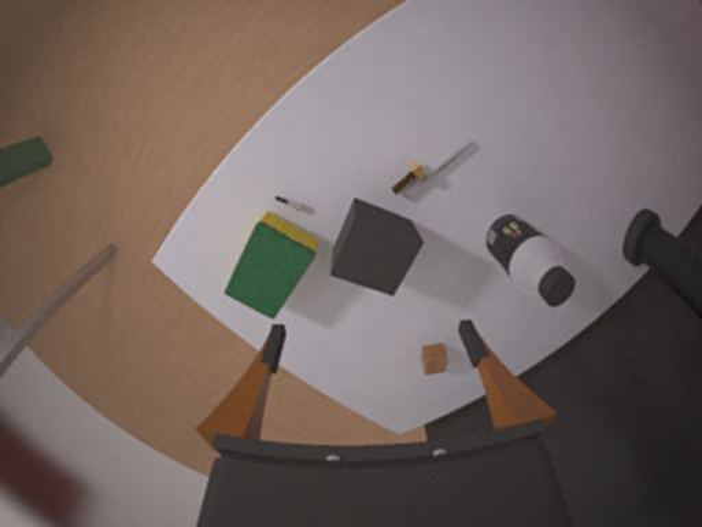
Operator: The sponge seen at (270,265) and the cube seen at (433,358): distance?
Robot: It's about 225 millimeters.
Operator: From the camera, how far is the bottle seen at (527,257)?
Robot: 194 millimeters or so.
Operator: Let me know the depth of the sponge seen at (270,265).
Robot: 252 millimeters.
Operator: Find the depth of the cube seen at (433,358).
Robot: Its depth is about 328 millimeters.
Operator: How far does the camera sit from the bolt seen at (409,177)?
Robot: That's 235 millimeters.
